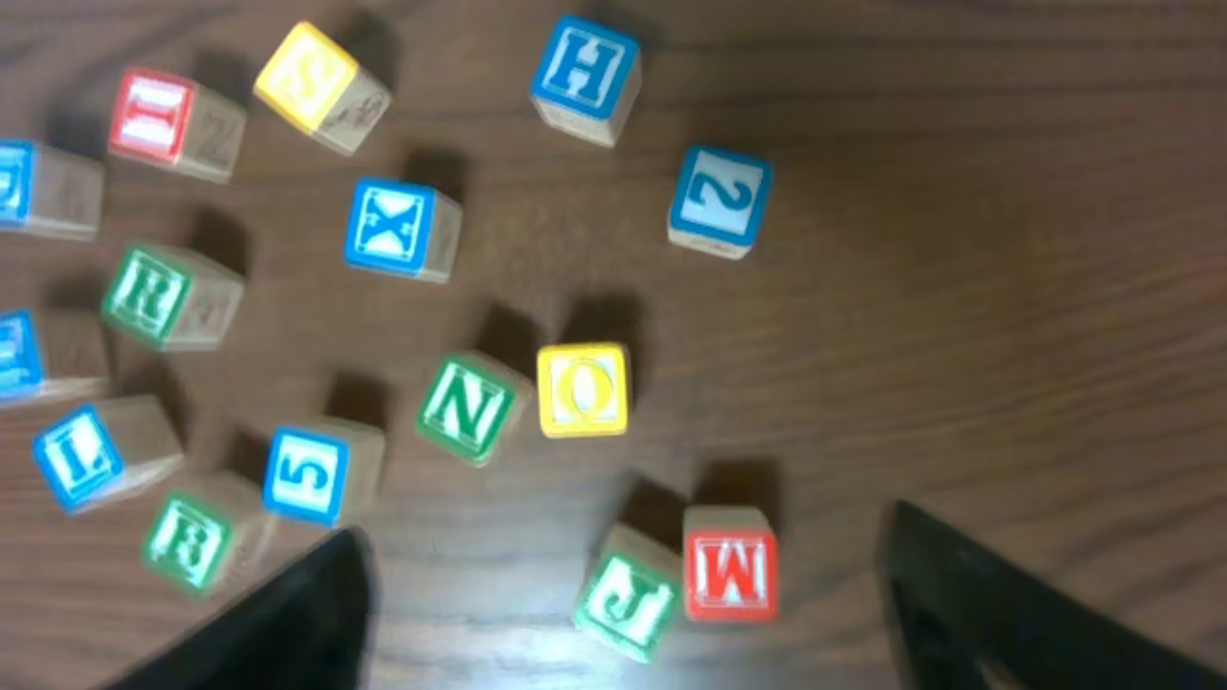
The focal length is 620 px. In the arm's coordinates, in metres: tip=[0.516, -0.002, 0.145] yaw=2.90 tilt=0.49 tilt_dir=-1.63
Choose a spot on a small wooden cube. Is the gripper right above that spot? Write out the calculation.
Small wooden cube: pixel (108, 451)
Spot straight below the gripper: (646, 450)
Error right in the picture ≈ -0.205 m
Error up in the picture ≈ -0.001 m
Picture right, in the arm's axes = (cos(yaw), sin(yaw)) = (cos(2.90), sin(2.90)) = (-0.971, 0.239)
Picture up, in the arm's axes = (-sin(yaw), cos(yaw)) = (-0.239, -0.971)
Move = error right · picture right + error up · picture up = -0.205 · (-0.971, 0.239) + (-0.001) · (-0.239, -0.971) = (0.199, -0.048) m
Target = tip + move = (0.516, -0.002) + (0.199, -0.048) = (0.715, -0.050) m
Length of the move = √(0.199² + (-0.048)²) = 0.205 m
Lined up (within 0.02 m)? 0.205 ≥ 0.02, so no
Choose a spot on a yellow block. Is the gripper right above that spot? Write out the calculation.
Yellow block: pixel (309, 73)
Spot straight below the gripper: (646, 450)
Error right in the picture ≈ -0.123 m
Error up in the picture ≈ 0.141 m
Picture right, in the arm's axes = (cos(yaw), sin(yaw)) = (cos(2.90), sin(2.90)) = (-0.971, 0.239)
Picture up, in the arm's axes = (-sin(yaw), cos(yaw)) = (-0.239, -0.971)
Move = error right · picture right + error up · picture up = -0.123 · (-0.971, 0.239) + 0.141 · (-0.239, -0.971) = (0.086, -0.166) m
Target = tip + move = (0.516, -0.002) + (0.086, -0.166) = (0.602, -0.168) m
Length of the move = √(0.086² + (-0.166)²) = 0.187 m
Lined up (within 0.02 m)? 0.187 ≥ 0.02, so no
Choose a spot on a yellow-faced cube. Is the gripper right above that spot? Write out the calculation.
Yellow-faced cube: pixel (581, 370)
Spot straight below the gripper: (646, 450)
Error right in the picture ≈ -0.021 m
Error up in the picture ≈ 0.031 m
Picture right, in the arm's axes = (cos(yaw), sin(yaw)) = (cos(2.90), sin(2.90)) = (-0.971, 0.239)
Picture up, in the arm's axes = (-sin(yaw), cos(yaw)) = (-0.239, -0.971)
Move = error right · picture right + error up · picture up = -0.021 · (-0.971, 0.239) + 0.031 · (-0.239, -0.971) = (0.013, -0.035) m
Target = tip + move = (0.516, -0.002) + (0.013, -0.035) = (0.529, -0.037) m
Length of the move = √(0.013² + (-0.035)²) = 0.037 m
Lined up (within 0.02 m)? 0.037 ≥ 0.02, so no
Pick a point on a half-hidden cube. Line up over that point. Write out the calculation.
Half-hidden cube: pixel (721, 194)
Spot straight below the gripper: (646, 450)
Error right in the picture ≈ 0.027 m
Error up in the picture ≈ 0.092 m
Picture right, in the arm's axes = (cos(yaw), sin(yaw)) = (cos(2.90), sin(2.90)) = (-0.971, 0.239)
Picture up, in the arm's axes = (-sin(yaw), cos(yaw)) = (-0.239, -0.971)
Move = error right · picture right + error up · picture up = 0.027 · (-0.971, 0.239) + 0.092 · (-0.239, -0.971) = (-0.048, -0.083) m
Target = tip + move = (0.516, -0.002) + (-0.048, -0.083) = (0.468, -0.085) m
Length of the move = √((-0.048)² + (-0.083)²) = 0.096 m
Lined up to begin with (within 0.02 m)? 0.096 ≥ 0.02, so no
